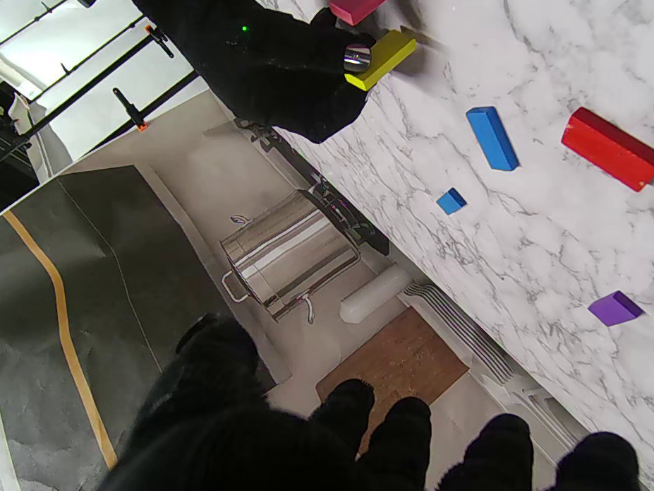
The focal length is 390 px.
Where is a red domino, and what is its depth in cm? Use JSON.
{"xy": [628, 160], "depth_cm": 16.6}
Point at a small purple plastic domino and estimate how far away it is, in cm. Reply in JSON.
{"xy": [616, 309], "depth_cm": 26.3}
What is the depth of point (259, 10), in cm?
20.7
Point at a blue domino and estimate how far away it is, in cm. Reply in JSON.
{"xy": [484, 119], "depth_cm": 23.0}
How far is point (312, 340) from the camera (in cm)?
77.1
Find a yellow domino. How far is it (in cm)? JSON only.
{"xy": [396, 44], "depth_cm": 23.2}
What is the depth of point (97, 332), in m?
0.816
